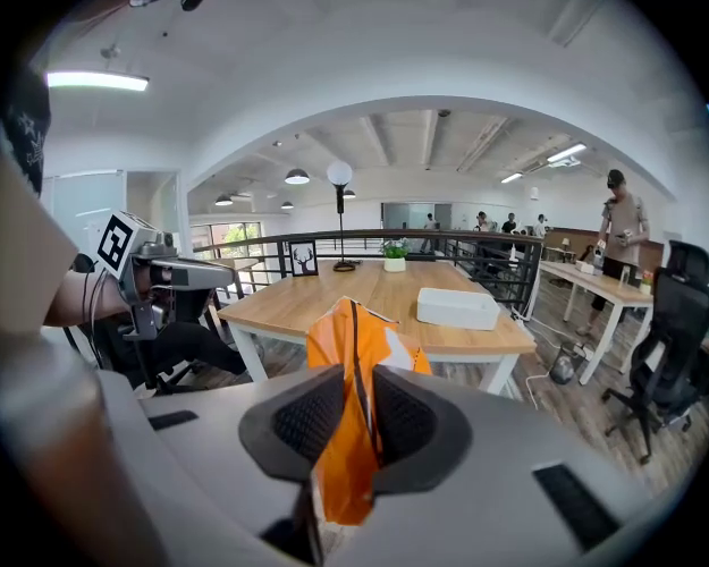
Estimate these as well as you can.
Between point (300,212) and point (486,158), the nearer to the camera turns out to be point (486,158).
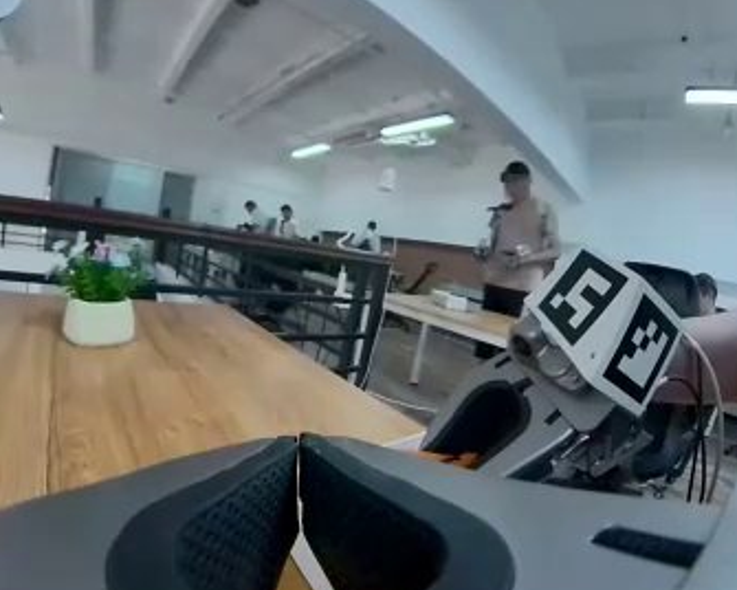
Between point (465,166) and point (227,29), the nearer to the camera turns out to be point (227,29).
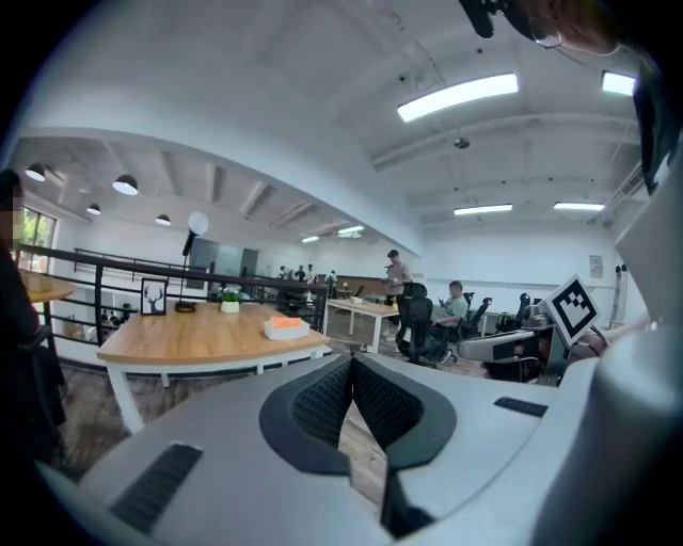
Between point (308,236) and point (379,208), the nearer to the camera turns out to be point (379,208).
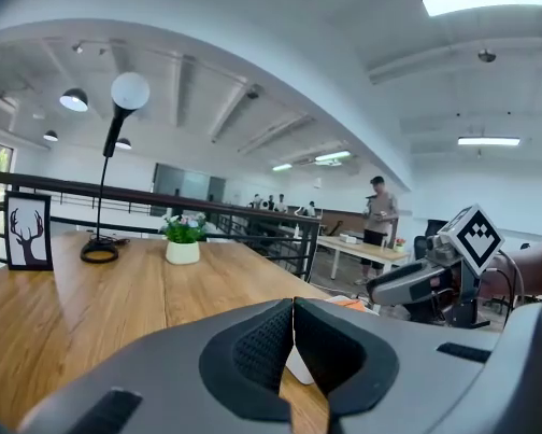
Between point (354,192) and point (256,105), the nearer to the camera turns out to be point (256,105).
